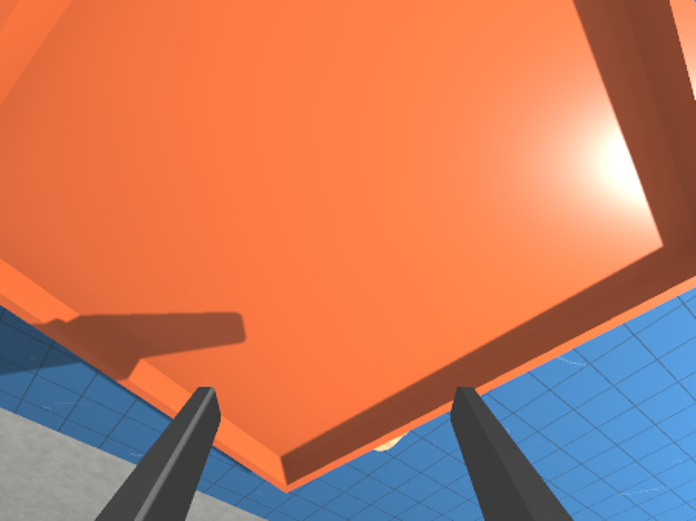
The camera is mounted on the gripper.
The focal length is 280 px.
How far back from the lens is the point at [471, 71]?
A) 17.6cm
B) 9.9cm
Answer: B
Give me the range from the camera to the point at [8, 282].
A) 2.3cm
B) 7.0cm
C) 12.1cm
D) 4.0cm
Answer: C
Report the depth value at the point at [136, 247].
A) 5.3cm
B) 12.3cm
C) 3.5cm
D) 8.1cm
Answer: B
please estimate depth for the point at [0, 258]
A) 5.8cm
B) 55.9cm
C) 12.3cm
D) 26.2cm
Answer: C
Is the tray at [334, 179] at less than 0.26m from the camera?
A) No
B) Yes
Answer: B
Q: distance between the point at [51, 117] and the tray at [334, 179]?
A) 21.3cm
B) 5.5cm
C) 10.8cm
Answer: C
